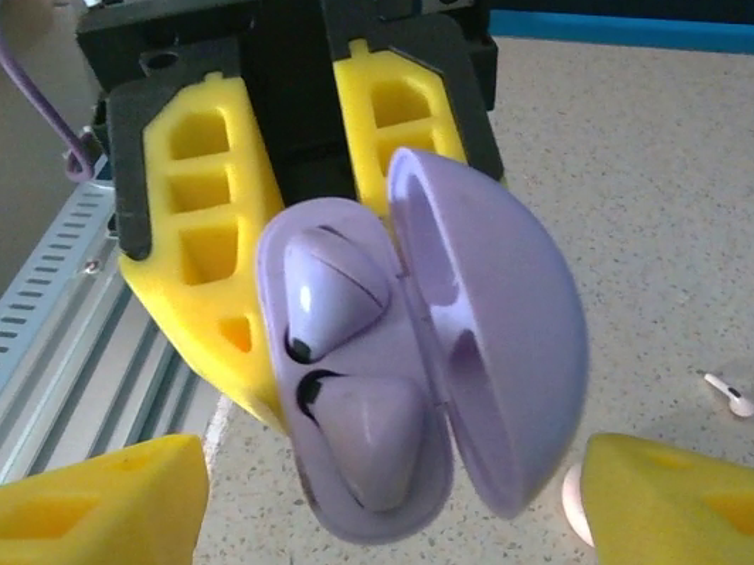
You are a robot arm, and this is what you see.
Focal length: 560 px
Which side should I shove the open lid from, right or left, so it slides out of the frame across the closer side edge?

left

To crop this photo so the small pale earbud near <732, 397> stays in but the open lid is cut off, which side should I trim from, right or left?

left

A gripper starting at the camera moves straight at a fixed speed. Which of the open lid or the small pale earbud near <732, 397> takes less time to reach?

the open lid

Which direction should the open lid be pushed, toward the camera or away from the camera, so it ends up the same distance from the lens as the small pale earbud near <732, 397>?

away from the camera

